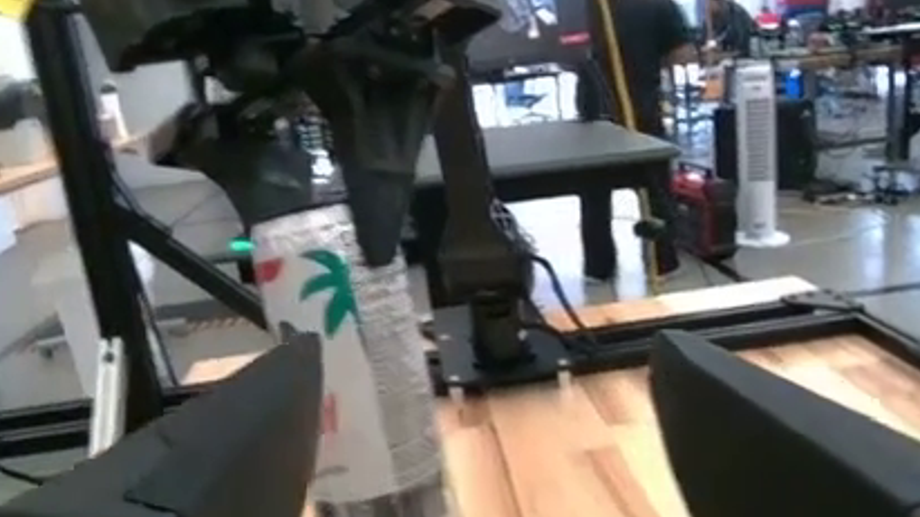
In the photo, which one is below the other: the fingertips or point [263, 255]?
the fingertips

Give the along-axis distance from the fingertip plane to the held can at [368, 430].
about 12.8 cm

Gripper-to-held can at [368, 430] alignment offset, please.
left: 3.2 cm / down: 10.8 cm

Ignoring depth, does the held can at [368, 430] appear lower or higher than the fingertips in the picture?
lower

